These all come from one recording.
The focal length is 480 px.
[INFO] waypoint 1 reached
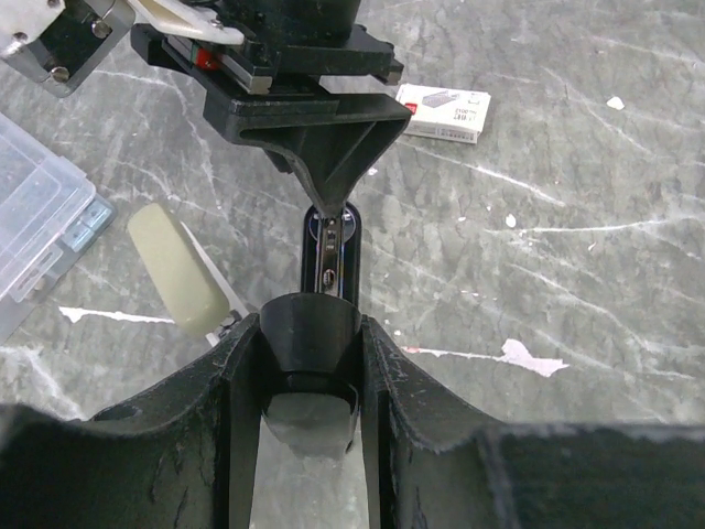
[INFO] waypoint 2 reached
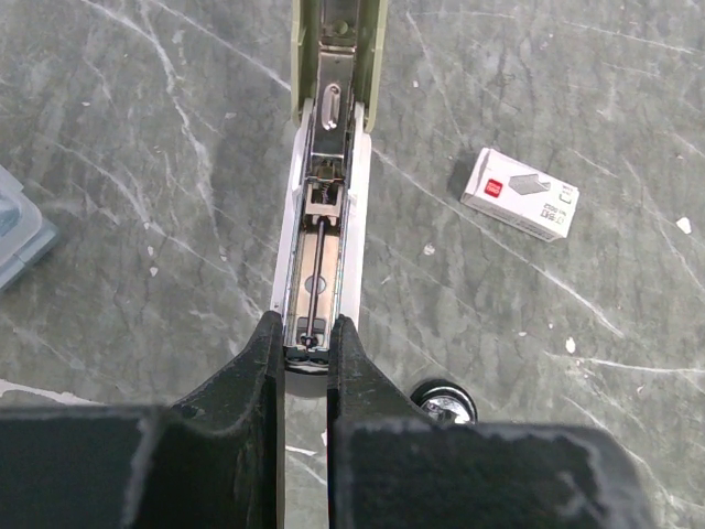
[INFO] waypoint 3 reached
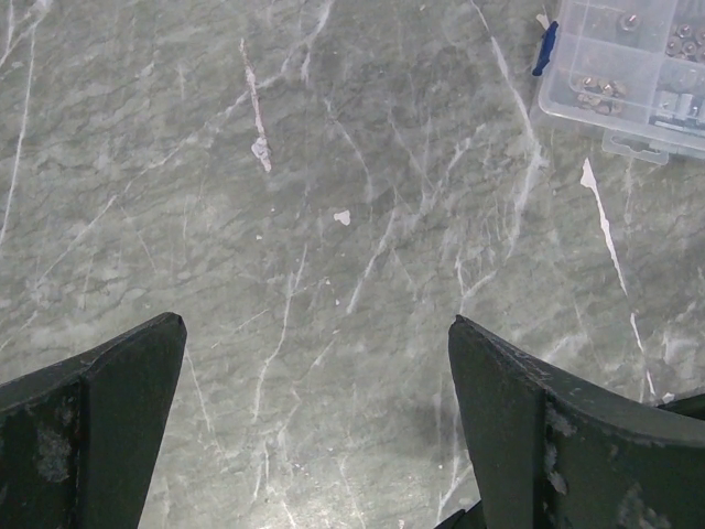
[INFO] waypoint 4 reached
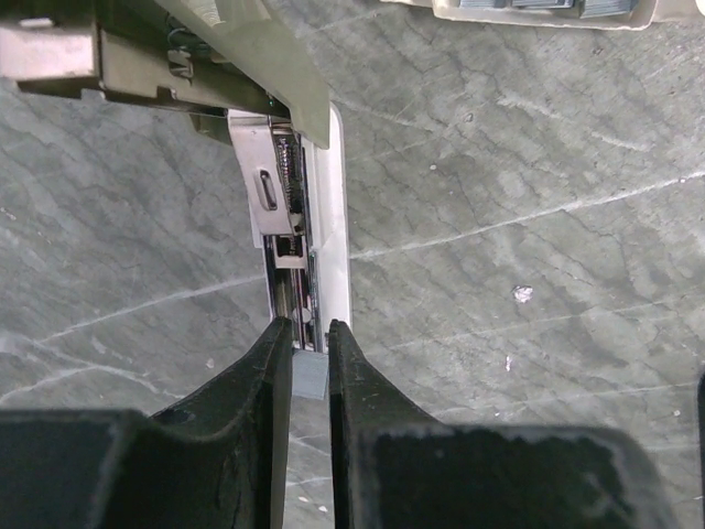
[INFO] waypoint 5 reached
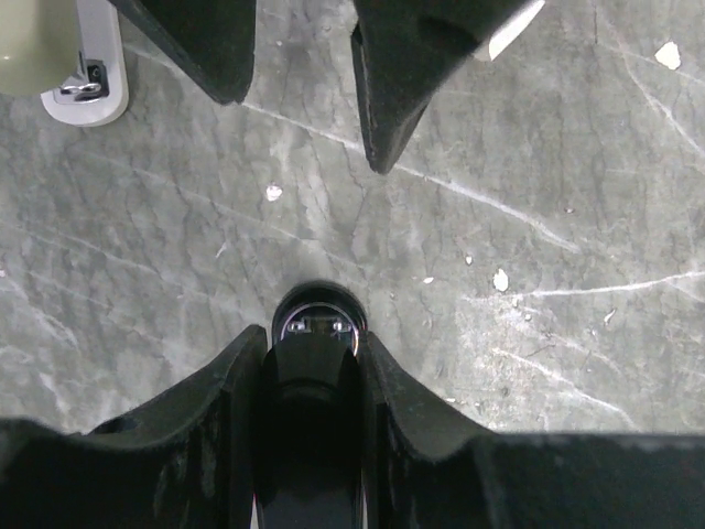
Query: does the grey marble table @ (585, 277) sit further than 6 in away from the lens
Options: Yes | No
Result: Yes
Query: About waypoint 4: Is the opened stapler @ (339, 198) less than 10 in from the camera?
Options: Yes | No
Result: Yes
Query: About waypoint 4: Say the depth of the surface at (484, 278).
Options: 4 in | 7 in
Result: 7 in
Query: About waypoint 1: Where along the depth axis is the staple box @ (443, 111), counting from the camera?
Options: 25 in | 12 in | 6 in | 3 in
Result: 12 in
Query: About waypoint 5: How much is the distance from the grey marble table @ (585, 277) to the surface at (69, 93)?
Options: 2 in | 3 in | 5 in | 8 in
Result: 8 in
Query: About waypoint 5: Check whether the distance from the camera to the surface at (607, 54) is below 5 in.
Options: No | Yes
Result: No
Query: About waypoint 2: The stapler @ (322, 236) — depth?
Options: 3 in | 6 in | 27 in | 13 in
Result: 6 in
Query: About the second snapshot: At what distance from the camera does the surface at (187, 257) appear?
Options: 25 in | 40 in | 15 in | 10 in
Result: 10 in
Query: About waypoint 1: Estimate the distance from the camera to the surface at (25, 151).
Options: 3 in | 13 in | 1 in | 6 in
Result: 13 in
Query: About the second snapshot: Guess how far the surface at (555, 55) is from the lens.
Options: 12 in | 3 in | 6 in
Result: 12 in
